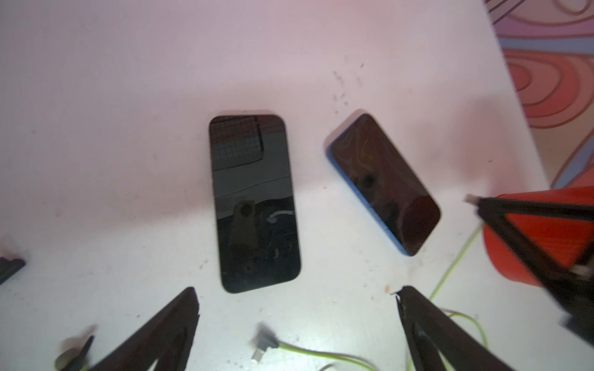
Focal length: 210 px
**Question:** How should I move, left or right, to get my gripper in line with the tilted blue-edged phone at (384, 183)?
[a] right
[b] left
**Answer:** a

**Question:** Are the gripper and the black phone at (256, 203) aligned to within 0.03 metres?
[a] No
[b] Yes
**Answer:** a

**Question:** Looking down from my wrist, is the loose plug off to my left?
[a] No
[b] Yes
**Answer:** b

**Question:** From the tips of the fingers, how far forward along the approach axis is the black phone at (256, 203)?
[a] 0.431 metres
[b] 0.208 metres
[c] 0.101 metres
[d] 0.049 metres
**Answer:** c

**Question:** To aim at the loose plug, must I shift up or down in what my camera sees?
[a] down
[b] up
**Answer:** a

